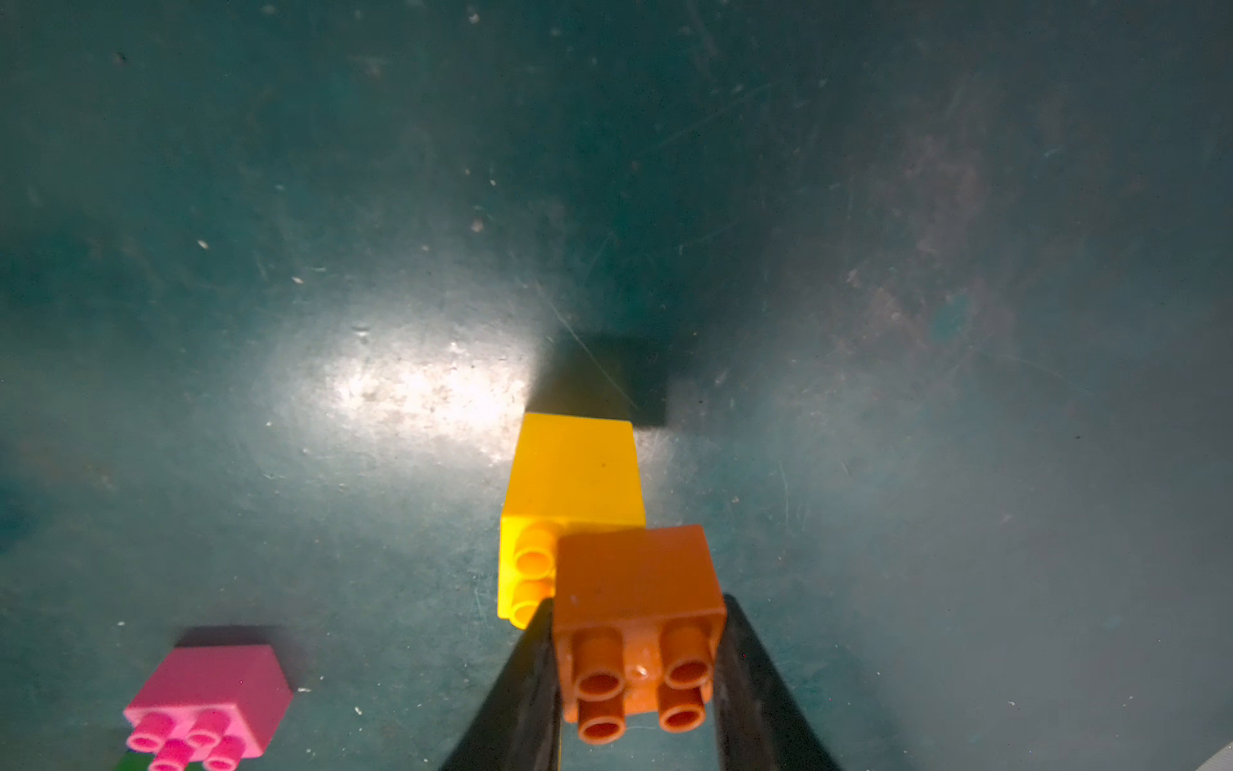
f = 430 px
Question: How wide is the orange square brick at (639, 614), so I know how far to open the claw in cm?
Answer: 2.9 centimeters

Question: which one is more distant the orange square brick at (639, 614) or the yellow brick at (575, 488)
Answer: The yellow brick

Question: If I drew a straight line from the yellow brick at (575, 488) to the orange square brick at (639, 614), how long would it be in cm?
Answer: 3.5 centimeters

